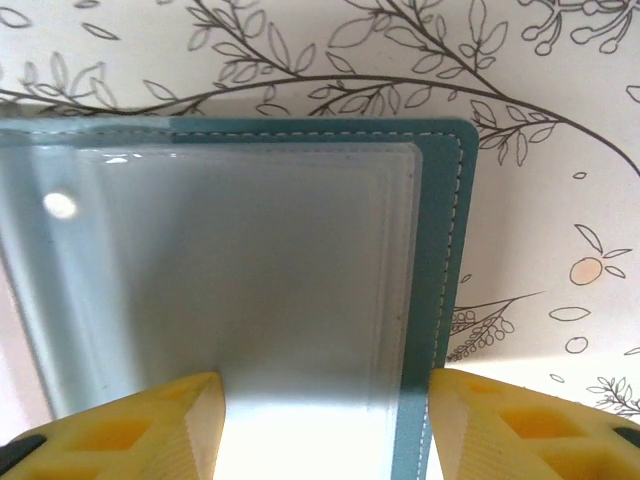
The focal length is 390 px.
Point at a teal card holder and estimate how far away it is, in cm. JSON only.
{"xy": [281, 255], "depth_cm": 8.4}
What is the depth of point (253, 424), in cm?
10.2
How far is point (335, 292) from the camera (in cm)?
8.8
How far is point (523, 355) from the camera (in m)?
0.105
